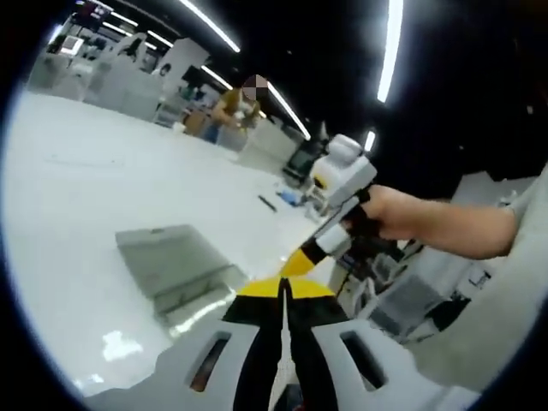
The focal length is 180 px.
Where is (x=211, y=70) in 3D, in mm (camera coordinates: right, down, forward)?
(-1798, -3267, 3554)

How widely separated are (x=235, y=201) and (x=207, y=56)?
4.864 metres

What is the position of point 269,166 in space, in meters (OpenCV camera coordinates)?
(-0.115, -0.283, 1.598)

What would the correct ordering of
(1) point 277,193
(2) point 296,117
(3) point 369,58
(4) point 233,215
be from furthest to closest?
(2) point 296,117
(3) point 369,58
(1) point 277,193
(4) point 233,215

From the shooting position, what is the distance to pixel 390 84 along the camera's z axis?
5.407 feet

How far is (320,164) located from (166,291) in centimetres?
24.7

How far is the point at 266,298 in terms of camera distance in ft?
0.262

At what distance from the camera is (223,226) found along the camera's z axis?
454 mm

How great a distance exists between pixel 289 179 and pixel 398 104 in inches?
94.73

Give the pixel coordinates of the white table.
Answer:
[86,171]

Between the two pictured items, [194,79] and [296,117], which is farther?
[296,117]

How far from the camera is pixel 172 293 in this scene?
167 mm

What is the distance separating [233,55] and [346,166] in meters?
5.185

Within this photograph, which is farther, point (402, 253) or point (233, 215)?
point (402, 253)

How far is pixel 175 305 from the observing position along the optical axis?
181 millimetres

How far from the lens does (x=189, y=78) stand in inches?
109.12

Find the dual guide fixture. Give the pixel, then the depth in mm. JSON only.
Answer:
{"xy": [175, 265], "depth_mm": 230}

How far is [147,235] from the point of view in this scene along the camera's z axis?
9.00 inches

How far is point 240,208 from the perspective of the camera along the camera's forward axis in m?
0.611
